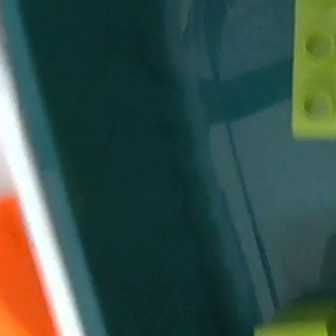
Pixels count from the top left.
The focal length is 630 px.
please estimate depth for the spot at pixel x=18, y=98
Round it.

15 centimeters

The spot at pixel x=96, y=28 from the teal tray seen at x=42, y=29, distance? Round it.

2 centimeters

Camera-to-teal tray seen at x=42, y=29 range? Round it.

15 centimeters

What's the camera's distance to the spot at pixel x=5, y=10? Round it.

15 centimeters

